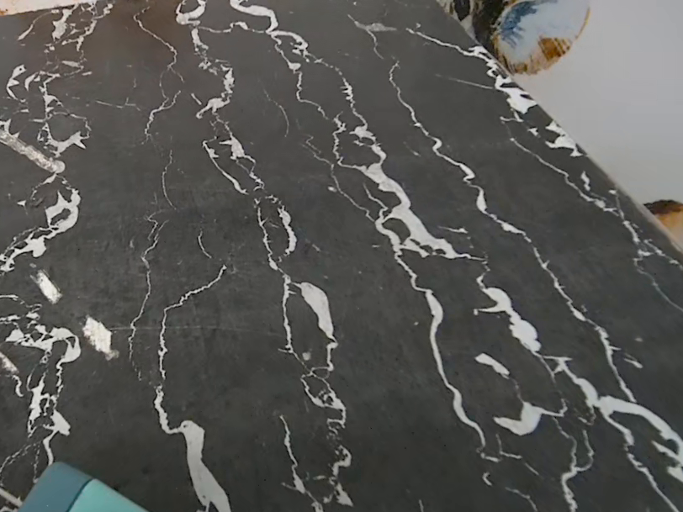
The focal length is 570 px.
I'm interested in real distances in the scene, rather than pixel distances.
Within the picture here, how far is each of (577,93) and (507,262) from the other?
0.576ft

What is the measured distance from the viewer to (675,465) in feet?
0.69

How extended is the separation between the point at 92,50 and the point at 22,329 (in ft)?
0.66

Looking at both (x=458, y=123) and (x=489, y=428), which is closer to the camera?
(x=489, y=428)

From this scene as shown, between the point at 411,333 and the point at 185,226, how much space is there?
106 mm

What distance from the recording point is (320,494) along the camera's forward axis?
183 millimetres

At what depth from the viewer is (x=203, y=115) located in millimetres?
303

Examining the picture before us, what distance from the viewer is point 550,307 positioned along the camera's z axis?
0.24 meters

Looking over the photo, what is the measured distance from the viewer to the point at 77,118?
29.2 centimetres

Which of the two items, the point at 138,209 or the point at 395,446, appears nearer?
the point at 395,446

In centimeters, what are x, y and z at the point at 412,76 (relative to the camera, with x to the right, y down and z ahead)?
(3.6, -9.4, 34.1)

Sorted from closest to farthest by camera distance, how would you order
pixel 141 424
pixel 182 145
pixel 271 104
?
pixel 141 424
pixel 182 145
pixel 271 104

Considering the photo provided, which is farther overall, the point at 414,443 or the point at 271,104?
the point at 271,104

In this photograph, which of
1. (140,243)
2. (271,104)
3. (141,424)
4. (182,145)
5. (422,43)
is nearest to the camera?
(141,424)

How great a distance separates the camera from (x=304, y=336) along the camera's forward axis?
22.1 centimetres

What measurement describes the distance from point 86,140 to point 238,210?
0.10 metres

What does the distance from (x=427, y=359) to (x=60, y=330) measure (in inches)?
5.58

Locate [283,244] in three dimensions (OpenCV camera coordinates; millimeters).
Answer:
(-28, -5, 249)

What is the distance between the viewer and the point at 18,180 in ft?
0.84

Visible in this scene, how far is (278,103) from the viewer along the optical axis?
12.44 inches

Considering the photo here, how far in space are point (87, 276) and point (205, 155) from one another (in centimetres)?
8.9

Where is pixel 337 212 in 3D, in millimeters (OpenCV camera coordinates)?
(-4, -18, 266)

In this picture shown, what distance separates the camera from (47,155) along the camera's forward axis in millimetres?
270
